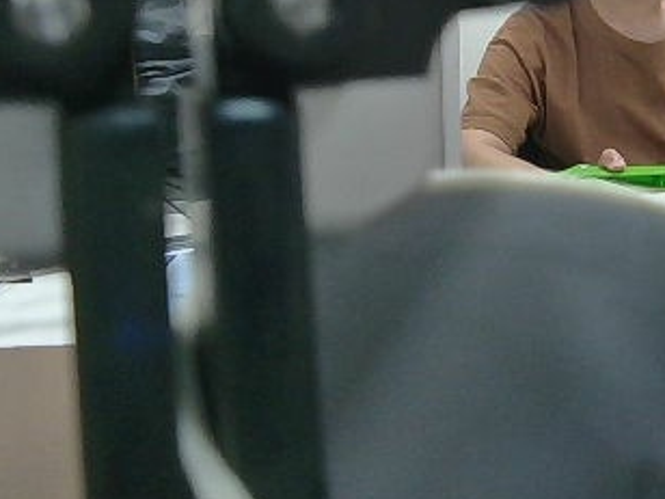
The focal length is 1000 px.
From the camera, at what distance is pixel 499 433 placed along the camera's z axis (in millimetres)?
164

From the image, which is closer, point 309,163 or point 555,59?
point 309,163

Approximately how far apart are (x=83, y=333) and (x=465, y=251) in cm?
7.7

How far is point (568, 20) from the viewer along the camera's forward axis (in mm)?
1478

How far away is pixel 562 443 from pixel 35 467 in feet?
1.423

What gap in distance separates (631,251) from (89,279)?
3.64 inches

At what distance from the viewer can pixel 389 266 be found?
15.5 cm

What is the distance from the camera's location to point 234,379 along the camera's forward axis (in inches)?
3.78

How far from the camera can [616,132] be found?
1.480 metres

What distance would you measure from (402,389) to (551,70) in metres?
1.375

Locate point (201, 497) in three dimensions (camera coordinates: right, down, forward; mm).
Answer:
(-12, 22, 95)

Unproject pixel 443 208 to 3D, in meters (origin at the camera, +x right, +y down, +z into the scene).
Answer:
(0.017, -0.006, 0.154)

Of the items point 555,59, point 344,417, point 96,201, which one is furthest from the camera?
point 555,59

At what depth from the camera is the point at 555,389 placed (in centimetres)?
16.1

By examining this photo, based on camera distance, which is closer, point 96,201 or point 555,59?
point 96,201

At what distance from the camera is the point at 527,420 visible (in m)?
0.163

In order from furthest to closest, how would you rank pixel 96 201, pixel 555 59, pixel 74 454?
1. pixel 555 59
2. pixel 74 454
3. pixel 96 201

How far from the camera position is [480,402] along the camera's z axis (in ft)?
0.537

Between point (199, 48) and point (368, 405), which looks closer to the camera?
point (199, 48)

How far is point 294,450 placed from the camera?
0.096 metres

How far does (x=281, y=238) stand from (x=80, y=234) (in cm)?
1.8

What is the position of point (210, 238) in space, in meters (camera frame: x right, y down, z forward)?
(-0.011, -0.001, 0.094)
